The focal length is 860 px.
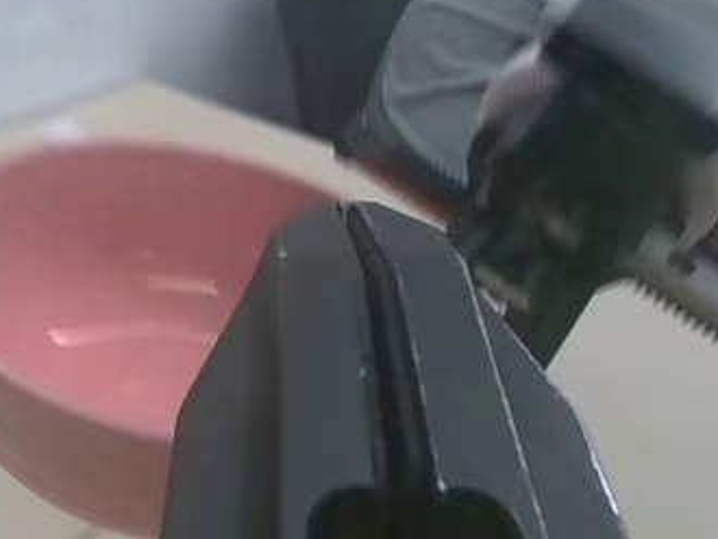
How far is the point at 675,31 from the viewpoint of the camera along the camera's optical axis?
0.161 metres

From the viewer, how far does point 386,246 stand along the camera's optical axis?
0.079 m

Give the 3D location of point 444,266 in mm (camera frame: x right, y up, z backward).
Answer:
(7, 0, -78)

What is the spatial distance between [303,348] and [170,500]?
0.015 m

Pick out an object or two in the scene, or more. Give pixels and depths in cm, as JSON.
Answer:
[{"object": "bowl", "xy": [81, 307], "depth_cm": 23.0}]

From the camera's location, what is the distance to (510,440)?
0.064m

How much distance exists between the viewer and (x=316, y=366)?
0.215 feet

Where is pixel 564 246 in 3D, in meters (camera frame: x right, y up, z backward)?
(0.045, 0.006, -0.197)

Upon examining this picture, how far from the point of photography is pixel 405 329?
70 millimetres

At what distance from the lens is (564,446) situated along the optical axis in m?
0.065

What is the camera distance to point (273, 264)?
0.076m

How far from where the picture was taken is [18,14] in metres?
0.780

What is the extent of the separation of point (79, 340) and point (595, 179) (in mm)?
137

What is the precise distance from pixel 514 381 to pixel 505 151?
131 millimetres
